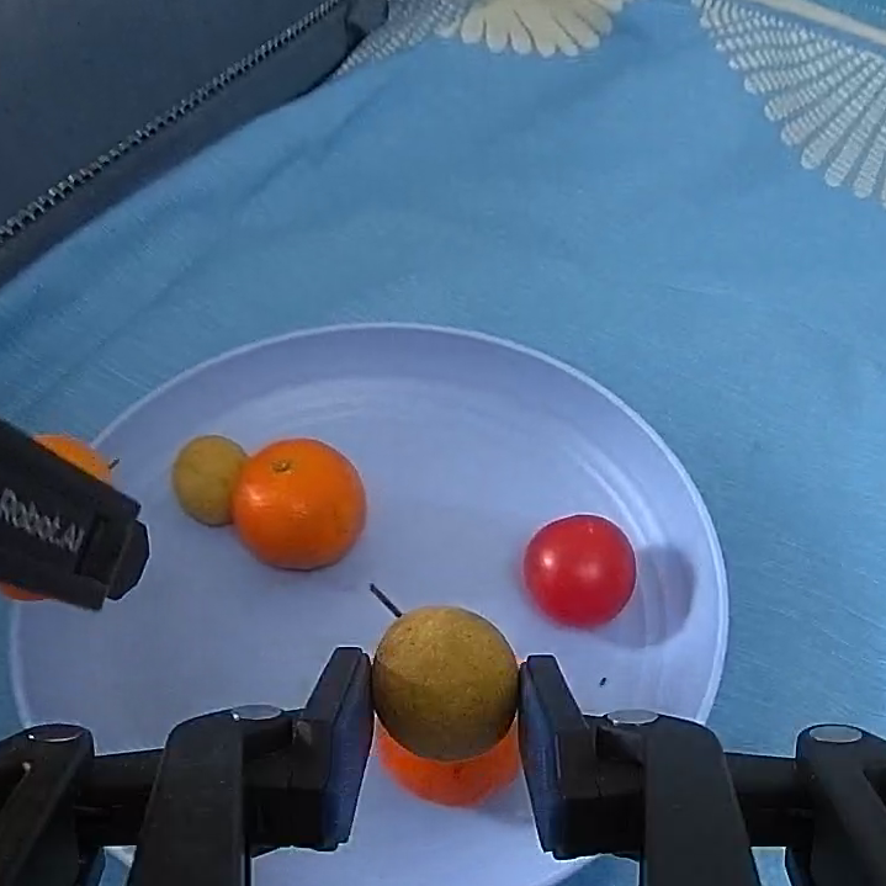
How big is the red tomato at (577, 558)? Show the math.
Actual size ≈ 3.1 cm
Endpoints: (569, 516), (591, 626)
Apparent size = √((591 - 569)² + (626 - 516)²) = 112 px
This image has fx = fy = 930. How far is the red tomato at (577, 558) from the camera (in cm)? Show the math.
Depth = focal length × actual size / apparent size = 930 × 3.1 / 112 = 25.7 cm
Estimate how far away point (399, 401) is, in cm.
30.2
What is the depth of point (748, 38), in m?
0.44
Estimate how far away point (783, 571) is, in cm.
26.9
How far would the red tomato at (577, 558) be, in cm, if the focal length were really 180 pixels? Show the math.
Depth = focal length × actual size / apparent size = 180 × 3.1 / 112 = 5.0 cm
